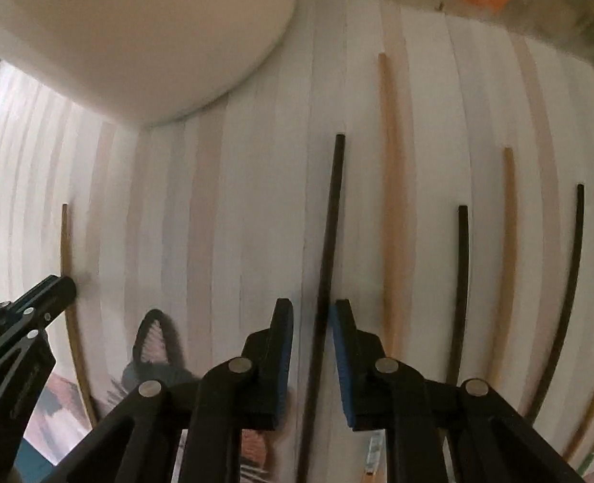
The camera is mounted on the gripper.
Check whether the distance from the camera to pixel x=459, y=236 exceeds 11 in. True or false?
False.

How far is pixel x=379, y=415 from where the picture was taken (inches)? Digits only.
2.4

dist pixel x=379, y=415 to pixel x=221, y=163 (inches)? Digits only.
5.5

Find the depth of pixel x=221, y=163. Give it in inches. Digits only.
6.0

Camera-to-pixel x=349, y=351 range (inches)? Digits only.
3.3

